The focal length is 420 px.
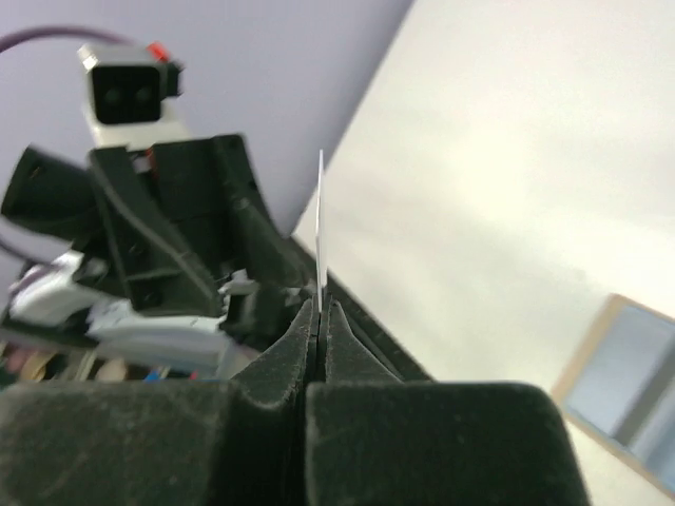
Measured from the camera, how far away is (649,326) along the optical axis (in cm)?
29.0

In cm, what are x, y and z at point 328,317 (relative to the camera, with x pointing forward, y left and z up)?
(12.3, 0.4, -1.9)

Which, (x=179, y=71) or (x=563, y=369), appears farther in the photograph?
(x=563, y=369)

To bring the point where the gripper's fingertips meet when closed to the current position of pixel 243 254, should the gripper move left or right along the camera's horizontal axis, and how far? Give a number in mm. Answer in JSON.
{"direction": "left", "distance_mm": 57}

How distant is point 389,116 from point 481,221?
0.289 m

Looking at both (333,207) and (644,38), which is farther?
(333,207)

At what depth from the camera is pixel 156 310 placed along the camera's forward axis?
24.4 centimetres

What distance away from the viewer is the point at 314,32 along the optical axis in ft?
2.392

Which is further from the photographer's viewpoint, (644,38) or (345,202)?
(345,202)

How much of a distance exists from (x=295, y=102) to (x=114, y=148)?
567 millimetres

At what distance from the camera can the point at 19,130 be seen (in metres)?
0.610

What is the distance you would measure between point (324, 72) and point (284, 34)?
9.6 cm

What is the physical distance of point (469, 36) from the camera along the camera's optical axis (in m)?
0.563

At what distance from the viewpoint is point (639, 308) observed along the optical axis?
0.301 m

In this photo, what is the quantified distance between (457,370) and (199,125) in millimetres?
573

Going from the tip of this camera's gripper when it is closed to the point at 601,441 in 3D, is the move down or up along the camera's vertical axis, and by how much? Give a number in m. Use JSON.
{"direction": "down", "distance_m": 0.113}

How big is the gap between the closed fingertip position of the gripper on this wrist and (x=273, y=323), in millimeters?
394

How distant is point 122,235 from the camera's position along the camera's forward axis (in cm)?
23.4

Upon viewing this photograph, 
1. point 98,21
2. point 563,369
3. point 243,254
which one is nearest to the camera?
point 243,254

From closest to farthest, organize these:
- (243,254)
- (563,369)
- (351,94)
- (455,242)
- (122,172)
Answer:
(122,172) → (243,254) → (563,369) → (455,242) → (351,94)

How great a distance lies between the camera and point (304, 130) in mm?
789

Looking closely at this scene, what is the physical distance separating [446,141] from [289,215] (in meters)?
0.398

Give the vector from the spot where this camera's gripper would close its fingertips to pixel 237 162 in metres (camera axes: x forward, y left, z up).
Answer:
(0.127, 0.062, 0.081)

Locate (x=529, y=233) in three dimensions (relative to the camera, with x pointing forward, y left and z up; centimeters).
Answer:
(39.6, -18.2, 2.1)

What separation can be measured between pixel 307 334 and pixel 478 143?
44.1 centimetres

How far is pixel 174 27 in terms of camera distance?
0.636 metres

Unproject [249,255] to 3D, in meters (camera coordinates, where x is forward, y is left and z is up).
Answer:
(0.263, 0.058, 0.000)
